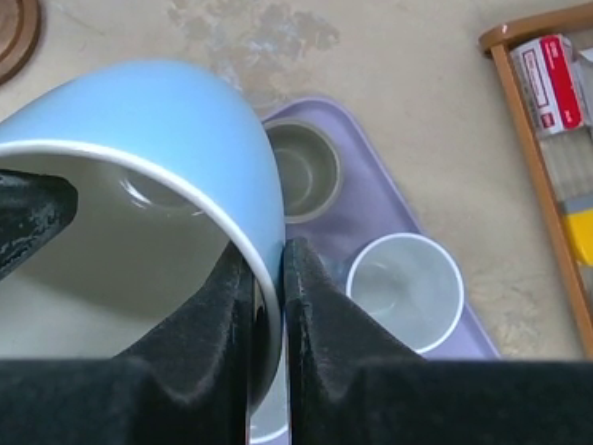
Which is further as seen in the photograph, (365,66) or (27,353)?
(365,66)

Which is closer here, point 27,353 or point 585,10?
point 27,353

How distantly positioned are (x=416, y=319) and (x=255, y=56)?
0.709 feet

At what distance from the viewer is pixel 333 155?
0.398 meters

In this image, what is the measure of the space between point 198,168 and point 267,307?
0.100 feet

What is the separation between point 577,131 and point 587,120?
0.086ft

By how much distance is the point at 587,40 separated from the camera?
483 millimetres

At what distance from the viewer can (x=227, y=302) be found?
10.2cm

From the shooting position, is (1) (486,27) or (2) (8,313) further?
(1) (486,27)

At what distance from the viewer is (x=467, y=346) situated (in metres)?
0.455

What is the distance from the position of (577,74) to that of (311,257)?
1.344 feet

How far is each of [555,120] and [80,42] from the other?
34.1cm

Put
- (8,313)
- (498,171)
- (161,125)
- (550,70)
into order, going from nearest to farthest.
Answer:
1. (161,125)
2. (8,313)
3. (550,70)
4. (498,171)

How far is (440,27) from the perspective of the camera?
1.557 feet

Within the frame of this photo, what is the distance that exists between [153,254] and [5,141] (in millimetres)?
87

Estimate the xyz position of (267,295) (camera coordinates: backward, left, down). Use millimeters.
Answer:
(-123, 6, 14)

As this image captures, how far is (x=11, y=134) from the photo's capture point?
0.114 m

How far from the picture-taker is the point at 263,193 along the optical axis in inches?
5.51

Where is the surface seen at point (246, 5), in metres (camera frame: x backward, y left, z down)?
(-0.453, 0.037, -0.160)

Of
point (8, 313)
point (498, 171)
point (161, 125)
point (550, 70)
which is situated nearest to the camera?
point (161, 125)

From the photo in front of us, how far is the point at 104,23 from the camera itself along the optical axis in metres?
0.436

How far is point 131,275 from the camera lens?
0.188 meters

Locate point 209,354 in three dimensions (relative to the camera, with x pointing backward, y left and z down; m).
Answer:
(-0.082, 0.011, 0.017)
